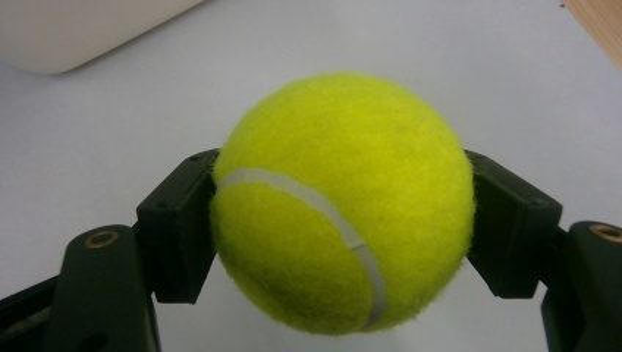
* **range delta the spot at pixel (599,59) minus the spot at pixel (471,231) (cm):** 15
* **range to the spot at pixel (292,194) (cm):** 7
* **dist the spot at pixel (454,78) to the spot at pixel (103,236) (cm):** 23
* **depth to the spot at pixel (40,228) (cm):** 21
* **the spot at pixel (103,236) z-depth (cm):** 7
